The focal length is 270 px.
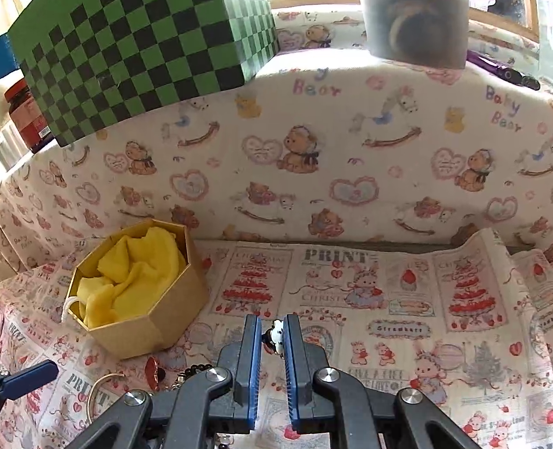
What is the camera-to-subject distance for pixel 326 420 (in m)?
0.058

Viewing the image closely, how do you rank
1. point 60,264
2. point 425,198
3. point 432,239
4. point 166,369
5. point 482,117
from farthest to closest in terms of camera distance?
1. point 60,264
2. point 432,239
3. point 425,198
4. point 166,369
5. point 482,117

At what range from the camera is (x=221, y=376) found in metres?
0.069

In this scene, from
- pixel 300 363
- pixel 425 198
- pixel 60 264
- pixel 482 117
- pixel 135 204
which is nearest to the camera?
pixel 300 363

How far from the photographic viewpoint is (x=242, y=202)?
223 mm

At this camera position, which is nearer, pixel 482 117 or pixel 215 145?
pixel 482 117

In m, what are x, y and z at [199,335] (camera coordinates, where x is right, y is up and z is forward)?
(-0.056, -0.080, 0.179)

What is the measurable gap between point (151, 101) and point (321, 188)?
13.3cm

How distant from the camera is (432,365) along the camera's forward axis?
13.2 cm

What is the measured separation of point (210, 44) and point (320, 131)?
8.8 centimetres

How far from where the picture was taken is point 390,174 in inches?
6.96

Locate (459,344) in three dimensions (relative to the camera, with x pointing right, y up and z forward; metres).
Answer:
(0.124, -0.076, 0.136)

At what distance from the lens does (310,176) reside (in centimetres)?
19.2

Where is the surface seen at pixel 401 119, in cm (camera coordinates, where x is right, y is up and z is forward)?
(7.8, 6.8, 14.8)

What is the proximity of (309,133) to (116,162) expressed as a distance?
168mm

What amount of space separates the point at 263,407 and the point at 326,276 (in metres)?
0.111

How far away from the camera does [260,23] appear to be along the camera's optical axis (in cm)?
15.5

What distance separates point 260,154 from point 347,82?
0.078 metres

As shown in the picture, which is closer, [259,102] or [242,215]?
[259,102]

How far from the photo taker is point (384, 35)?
141 millimetres

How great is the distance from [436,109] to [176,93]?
0.514 ft

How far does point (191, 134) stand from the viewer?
181mm

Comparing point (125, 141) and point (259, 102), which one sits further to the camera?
point (125, 141)
